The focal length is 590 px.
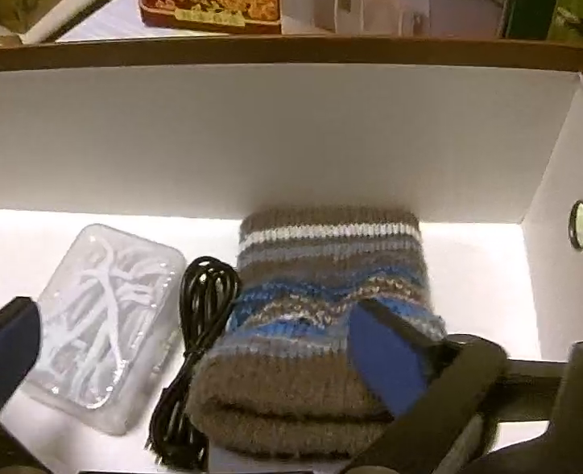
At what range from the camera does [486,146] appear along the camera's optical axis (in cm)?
25.6

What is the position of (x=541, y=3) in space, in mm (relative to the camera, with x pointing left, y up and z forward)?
(-120, 103, 249)

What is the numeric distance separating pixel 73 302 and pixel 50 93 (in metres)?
0.092

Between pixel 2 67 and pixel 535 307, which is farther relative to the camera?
pixel 535 307

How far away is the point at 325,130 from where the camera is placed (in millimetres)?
252

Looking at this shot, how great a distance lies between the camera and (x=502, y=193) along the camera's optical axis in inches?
11.12

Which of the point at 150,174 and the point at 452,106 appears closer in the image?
the point at 452,106

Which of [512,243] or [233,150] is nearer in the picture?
[233,150]

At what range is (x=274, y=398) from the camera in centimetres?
18.4

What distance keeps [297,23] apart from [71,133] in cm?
15.9

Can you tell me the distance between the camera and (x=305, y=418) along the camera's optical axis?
0.616 feet

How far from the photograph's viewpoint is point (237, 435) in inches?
7.40

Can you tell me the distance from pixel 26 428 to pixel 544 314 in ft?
0.795

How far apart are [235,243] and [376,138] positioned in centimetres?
9.1

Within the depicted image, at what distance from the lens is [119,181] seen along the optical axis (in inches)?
11.27

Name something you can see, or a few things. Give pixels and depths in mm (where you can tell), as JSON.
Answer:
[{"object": "striped knitted pouch", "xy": [326, 315], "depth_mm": 227}, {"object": "coiled black cable", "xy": [188, 360]}]

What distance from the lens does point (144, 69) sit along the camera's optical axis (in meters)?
0.227

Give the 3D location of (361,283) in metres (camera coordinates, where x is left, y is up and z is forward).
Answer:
(-0.029, -0.019, 0.245)
